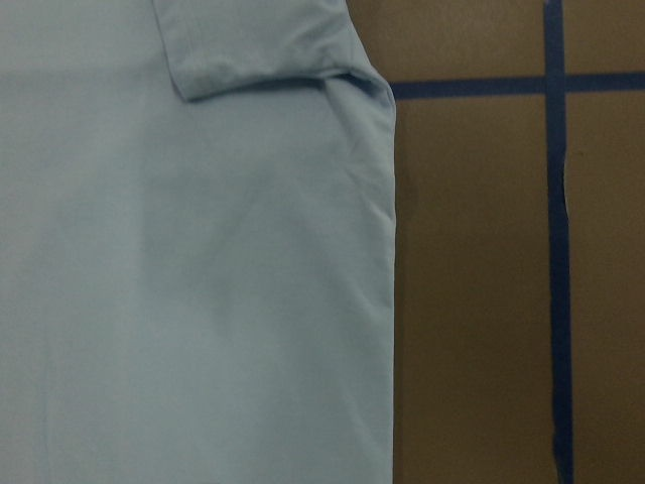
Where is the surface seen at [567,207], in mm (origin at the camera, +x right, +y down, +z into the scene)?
(126, -17, 241)

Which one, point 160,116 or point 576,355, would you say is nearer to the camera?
point 576,355

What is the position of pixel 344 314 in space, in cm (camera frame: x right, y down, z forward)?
(1.1, 3.9, 24.9)

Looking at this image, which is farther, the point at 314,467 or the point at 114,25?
the point at 114,25

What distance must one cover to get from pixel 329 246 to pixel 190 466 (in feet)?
0.46

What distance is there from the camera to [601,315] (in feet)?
0.78

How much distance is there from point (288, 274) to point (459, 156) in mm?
111

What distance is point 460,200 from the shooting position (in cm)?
24.7

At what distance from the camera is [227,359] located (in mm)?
254

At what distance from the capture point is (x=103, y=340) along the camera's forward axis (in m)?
0.26

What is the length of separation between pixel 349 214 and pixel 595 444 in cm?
17.1

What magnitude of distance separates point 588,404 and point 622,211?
3.94 inches

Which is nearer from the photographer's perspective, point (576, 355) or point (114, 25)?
point (576, 355)

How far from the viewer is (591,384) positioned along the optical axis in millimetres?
236

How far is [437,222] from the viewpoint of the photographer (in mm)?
247

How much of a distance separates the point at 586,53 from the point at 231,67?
0.19 meters

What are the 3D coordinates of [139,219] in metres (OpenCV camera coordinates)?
(-0.104, -0.012, 0.262)

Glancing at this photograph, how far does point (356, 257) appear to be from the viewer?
0.820ft

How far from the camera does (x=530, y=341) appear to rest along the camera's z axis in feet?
0.79

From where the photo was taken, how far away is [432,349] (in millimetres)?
244

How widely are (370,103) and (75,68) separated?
17.4 centimetres
